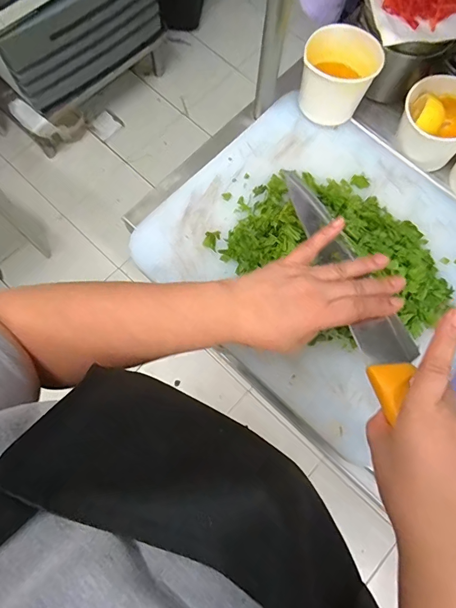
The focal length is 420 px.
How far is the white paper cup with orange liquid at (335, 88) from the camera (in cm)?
53.0
